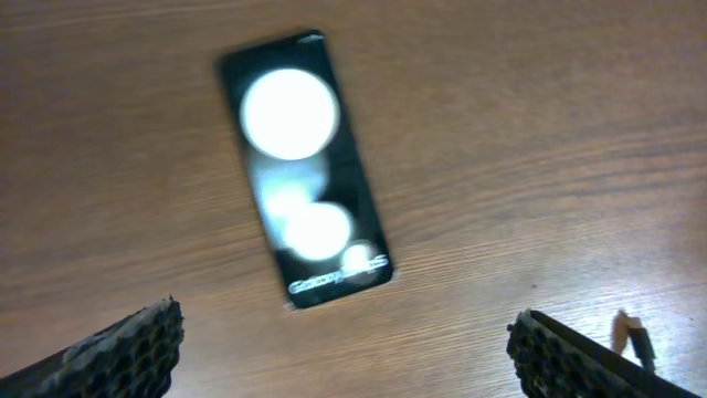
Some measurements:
**Say whether the glossy black rectangular phone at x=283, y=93 is less than 110 mm from the pincer tips.
A) Yes B) No**
B) No

